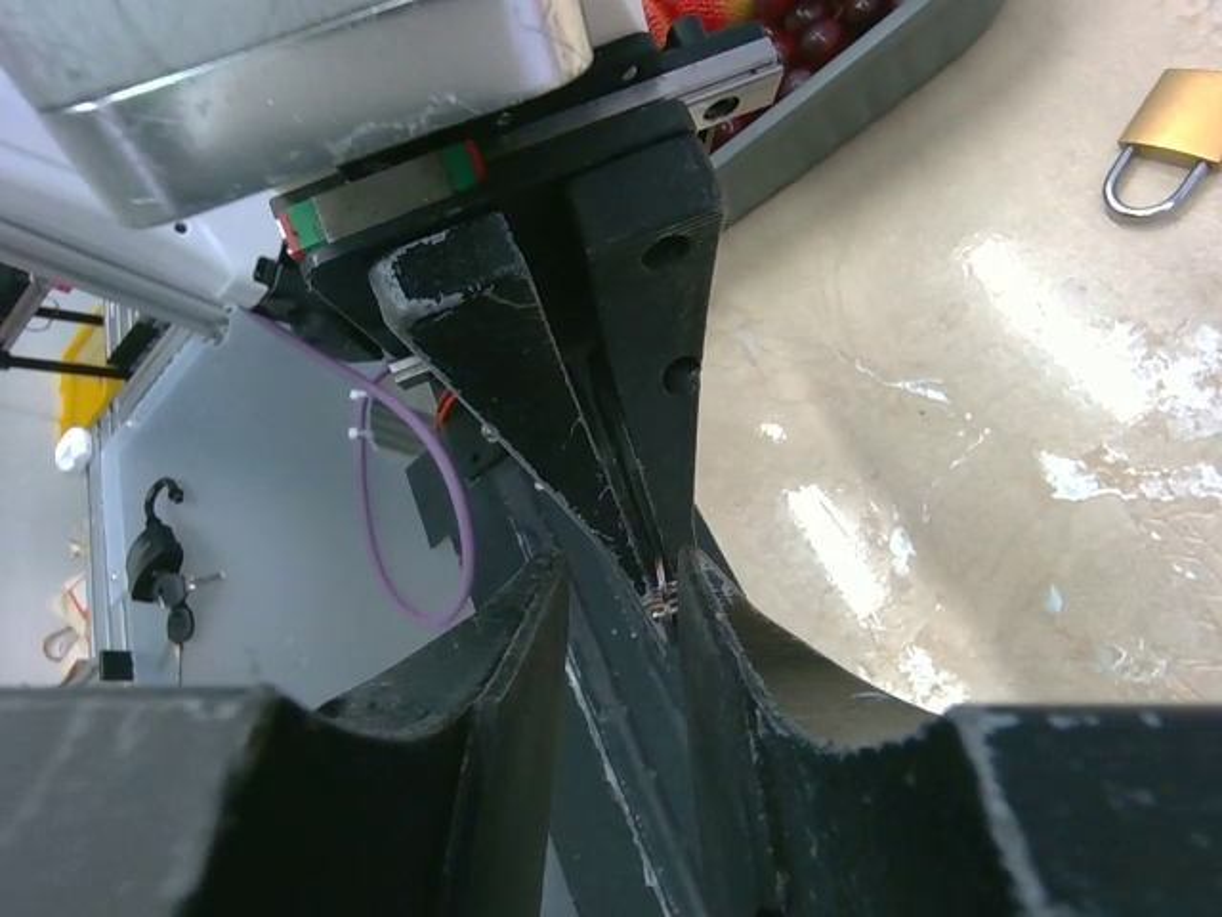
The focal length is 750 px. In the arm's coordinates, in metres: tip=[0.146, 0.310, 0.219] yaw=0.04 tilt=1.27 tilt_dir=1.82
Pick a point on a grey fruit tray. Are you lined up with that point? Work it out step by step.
Grey fruit tray: pixel (923, 37)
Spot straight below the gripper: (908, 645)
Offset right in the image ≈ 0.051 m
Offset up in the image ≈ 0.247 m
Image right, in the arm's axes = (cos(yaw), sin(yaw)) = (cos(0.04), sin(0.04)) = (0.999, 0.040)
Image up, in the arm's axes = (-sin(yaw), cos(yaw)) = (-0.040, 0.999)
Move = offset right × image right + offset up × image up = 0.051 × (0.999, 0.040) + 0.247 × (-0.040, 0.999) = (0.041, 0.249) m
Goal = tip + move = (0.146, 0.310) + (0.041, 0.249) = (0.187, 0.559) m
Length of the move = √(0.041² + 0.249²) = 0.252 m
Lined up (within 0.02 m)? 0.252 ≥ 0.02, so no
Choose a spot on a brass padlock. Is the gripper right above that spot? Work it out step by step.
Brass padlock: pixel (1173, 128)
Spot straight below the gripper: (908, 645)
Offset right in the image ≈ 0.126 m
Offset up in the image ≈ 0.182 m
Image right, in the arm's axes = (cos(yaw), sin(yaw)) = (cos(0.04), sin(0.04)) = (0.999, 0.040)
Image up, in the arm's axes = (-sin(yaw), cos(yaw)) = (-0.040, 0.999)
Move = offset right × image right + offset up × image up = 0.126 × (0.999, 0.040) + 0.182 × (-0.040, 0.999) = (0.119, 0.187) m
Goal = tip + move = (0.146, 0.310) + (0.119, 0.187) = (0.265, 0.497) m
Length of the move = √(0.119² + 0.187²) = 0.222 m
Lined up (within 0.02 m)? 0.222 ≥ 0.02, so no
